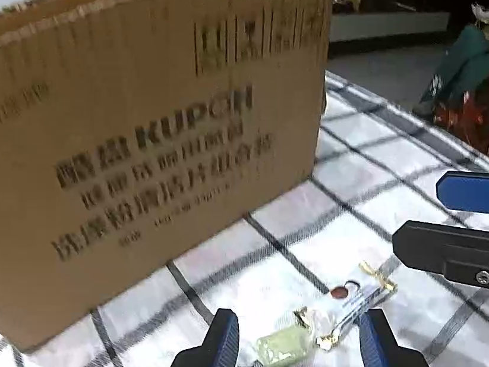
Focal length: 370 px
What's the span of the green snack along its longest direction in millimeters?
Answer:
27
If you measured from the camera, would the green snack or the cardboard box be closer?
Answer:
cardboard box
